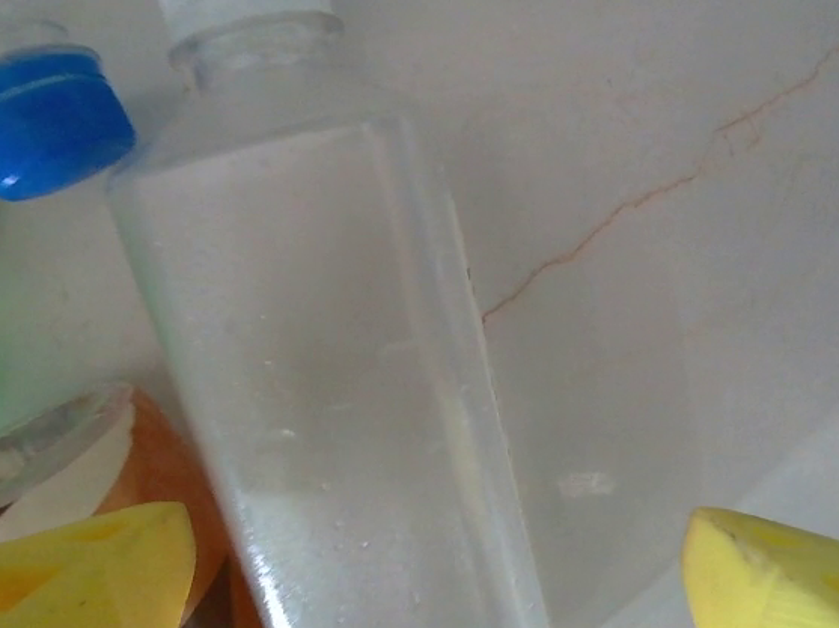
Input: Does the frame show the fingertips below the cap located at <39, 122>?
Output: yes
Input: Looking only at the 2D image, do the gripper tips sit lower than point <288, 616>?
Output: no
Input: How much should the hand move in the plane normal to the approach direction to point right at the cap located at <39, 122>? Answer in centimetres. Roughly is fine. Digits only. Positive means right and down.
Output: (-7, -6)
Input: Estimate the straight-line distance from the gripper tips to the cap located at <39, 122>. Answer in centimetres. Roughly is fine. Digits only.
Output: 10
